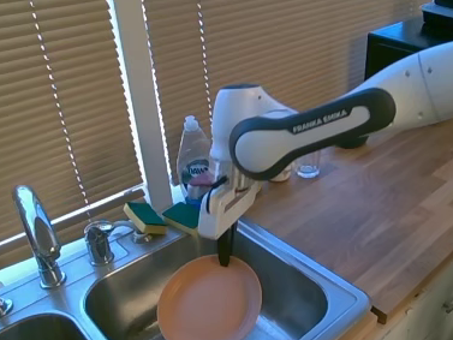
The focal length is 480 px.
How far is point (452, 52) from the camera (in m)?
0.691
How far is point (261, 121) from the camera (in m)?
0.736
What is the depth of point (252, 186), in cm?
97.7
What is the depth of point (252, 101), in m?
0.828
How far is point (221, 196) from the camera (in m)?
0.825
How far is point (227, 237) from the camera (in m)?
0.919
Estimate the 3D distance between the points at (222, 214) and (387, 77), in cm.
35.9
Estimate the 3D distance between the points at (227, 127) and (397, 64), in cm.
29.8
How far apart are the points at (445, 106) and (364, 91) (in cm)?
12.1
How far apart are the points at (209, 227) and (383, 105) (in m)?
0.357
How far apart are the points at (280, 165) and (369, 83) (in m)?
0.180
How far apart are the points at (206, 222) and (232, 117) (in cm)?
18.6
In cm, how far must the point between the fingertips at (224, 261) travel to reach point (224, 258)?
1.3
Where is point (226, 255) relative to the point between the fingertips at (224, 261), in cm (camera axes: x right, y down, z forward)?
0.7, -1.5, -1.7
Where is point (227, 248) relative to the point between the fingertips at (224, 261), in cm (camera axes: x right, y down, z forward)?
1.0, -3.0, -2.6
